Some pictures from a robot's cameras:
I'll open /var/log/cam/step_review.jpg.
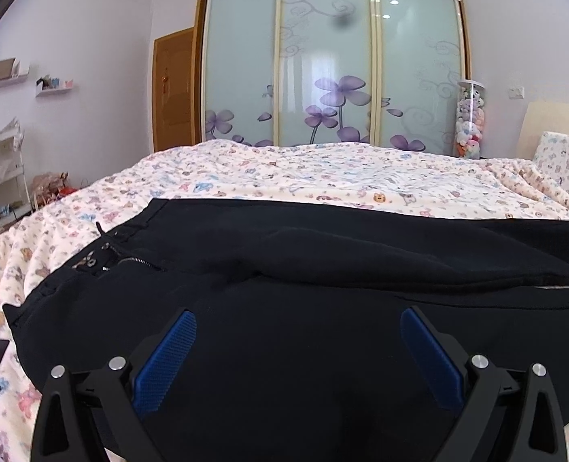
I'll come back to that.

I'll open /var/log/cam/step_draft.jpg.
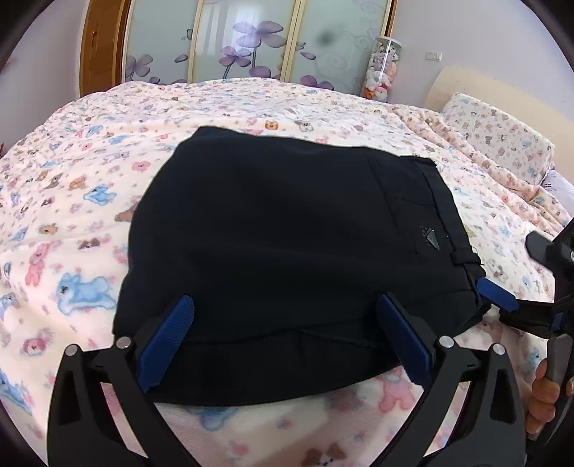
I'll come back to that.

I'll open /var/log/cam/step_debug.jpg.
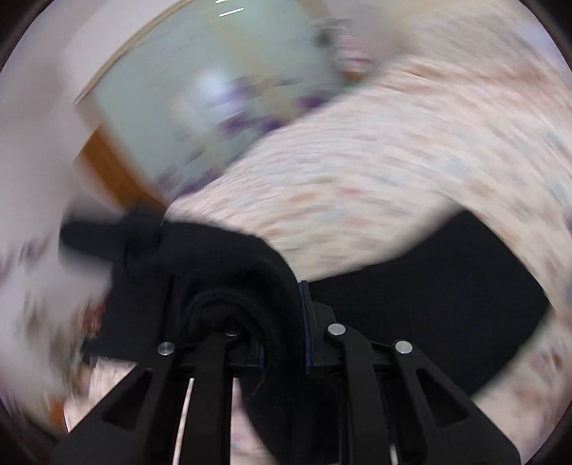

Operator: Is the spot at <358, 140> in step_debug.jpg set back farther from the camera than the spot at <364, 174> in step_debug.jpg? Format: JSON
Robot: {"answer": true}
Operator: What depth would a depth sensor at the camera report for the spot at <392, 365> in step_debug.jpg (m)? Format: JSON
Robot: {"answer_m": 0.06}
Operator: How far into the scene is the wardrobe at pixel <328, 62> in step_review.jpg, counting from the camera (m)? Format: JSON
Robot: {"answer_m": 1.74}
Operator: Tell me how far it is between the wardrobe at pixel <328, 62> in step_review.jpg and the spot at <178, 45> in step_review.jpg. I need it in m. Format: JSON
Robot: {"answer_m": 2.01}
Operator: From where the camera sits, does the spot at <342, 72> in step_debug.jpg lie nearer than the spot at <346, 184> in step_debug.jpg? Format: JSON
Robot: {"answer": false}
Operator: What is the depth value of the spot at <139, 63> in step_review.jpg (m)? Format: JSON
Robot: {"answer_m": 2.26}
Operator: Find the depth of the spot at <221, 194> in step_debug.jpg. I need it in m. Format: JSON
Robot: {"answer_m": 0.93}
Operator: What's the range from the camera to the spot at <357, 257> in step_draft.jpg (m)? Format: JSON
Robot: {"answer_m": 0.13}
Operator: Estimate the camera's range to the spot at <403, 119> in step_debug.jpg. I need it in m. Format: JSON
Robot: {"answer_m": 0.55}
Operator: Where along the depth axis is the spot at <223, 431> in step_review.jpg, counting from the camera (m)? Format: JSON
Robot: {"answer_m": 0.10}
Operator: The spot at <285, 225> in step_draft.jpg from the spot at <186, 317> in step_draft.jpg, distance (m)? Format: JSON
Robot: {"answer_m": 0.08}
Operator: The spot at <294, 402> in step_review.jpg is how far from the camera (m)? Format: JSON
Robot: {"answer_m": 0.12}
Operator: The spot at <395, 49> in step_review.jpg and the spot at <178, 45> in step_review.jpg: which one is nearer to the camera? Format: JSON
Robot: {"answer": "spot at <395, 49> in step_review.jpg"}
